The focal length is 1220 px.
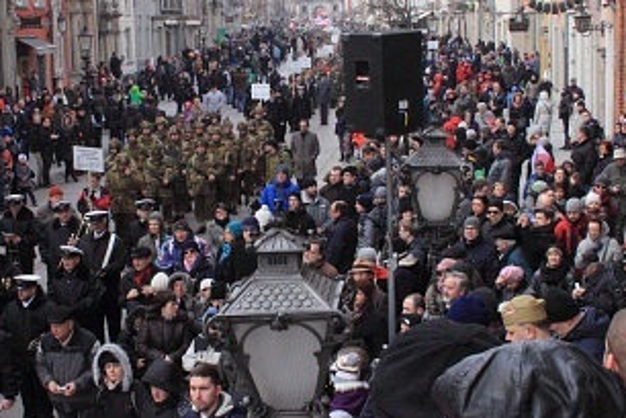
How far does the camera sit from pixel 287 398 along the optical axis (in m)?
5.67

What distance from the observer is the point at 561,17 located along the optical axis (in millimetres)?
37010

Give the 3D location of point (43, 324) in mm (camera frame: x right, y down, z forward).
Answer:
(-2320, 997, 10412)

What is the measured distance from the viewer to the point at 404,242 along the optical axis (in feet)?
42.9

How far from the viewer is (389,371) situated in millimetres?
2664

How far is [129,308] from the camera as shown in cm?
1099

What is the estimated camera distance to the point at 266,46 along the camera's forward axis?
240 ft

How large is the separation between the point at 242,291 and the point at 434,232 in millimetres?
7013

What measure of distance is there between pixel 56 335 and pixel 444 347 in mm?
7185

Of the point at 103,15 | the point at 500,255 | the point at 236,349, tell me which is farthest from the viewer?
the point at 103,15

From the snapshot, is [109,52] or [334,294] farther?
[109,52]

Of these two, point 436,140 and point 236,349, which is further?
point 436,140

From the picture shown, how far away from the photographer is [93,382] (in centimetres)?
930

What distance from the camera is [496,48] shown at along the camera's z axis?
58.3m

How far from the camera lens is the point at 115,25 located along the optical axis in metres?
52.6

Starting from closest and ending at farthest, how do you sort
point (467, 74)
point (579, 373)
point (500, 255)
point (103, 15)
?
point (579, 373), point (500, 255), point (467, 74), point (103, 15)

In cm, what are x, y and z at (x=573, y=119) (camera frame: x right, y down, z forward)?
(609, -208, 2882)

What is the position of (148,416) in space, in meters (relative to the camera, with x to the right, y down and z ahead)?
(-1.17, 1.48, 8.61)

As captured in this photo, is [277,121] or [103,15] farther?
[103,15]

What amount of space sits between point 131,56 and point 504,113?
31039mm

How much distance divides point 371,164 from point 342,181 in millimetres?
2120

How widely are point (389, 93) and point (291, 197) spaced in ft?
23.6

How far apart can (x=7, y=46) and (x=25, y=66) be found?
2461 millimetres
